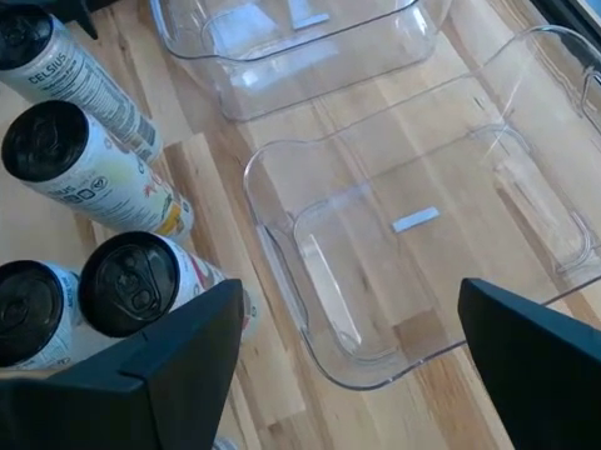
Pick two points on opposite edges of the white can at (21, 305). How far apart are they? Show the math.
Actual size ≈ 5.5 cm
Edges: (21, 261), (21, 369)
Size in the image = 369 - 261 = 108 px
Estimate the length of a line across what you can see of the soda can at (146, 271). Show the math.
Actual size ≈ 5.7 cm
Edges: (81, 309), (183, 250)
Size in the image = sqrt((183 - 81)^2 + (309 - 250)^2) = 118 px
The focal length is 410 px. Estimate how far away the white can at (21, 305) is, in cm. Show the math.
Depth = focal length * actual size / size in the image = 410 * 5.5 / 108 = 20.9 cm
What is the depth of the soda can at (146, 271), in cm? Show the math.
Depth = focal length * actual size / size in the image = 410 * 5.7 / 118 = 19.8 cm
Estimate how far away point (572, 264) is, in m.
0.33
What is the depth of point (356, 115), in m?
0.40
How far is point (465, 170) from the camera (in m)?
0.37
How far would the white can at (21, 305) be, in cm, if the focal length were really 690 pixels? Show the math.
Depth = focal length * actual size / size in the image = 690 * 5.5 / 108 = 35.1 cm
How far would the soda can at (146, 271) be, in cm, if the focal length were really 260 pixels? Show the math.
Depth = focal length * actual size / size in the image = 260 * 5.7 / 118 = 12.6 cm
